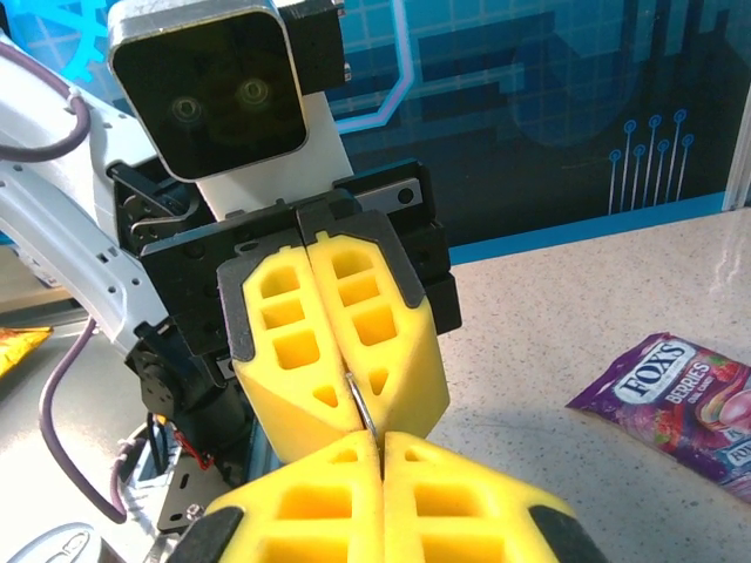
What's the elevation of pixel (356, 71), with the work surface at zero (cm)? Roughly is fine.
27 cm
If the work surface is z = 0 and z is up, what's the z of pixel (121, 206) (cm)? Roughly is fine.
27 cm
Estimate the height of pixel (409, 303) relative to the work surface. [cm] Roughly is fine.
28 cm
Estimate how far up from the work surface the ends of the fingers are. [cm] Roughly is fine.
26 cm
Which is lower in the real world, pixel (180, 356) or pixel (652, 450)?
pixel (652, 450)
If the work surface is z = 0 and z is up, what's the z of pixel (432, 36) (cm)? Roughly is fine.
30 cm
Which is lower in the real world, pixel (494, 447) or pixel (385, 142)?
pixel (494, 447)
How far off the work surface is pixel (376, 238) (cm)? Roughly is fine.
28 cm
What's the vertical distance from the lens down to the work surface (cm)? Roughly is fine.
34 cm
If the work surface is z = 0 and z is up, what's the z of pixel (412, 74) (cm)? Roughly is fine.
26 cm
